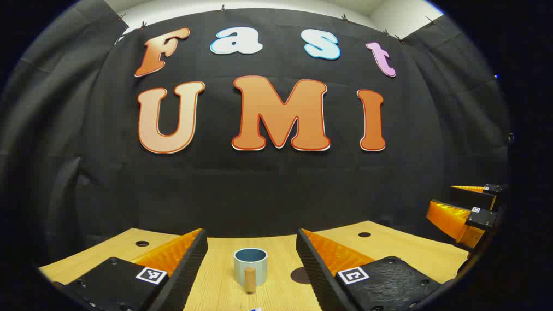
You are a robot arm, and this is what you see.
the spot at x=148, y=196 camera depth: 20.6 in
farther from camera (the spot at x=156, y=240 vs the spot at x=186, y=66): the spot at x=186, y=66
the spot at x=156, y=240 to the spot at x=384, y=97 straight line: 47.1 in
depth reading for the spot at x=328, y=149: 25.1 in
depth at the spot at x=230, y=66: 23.1 in
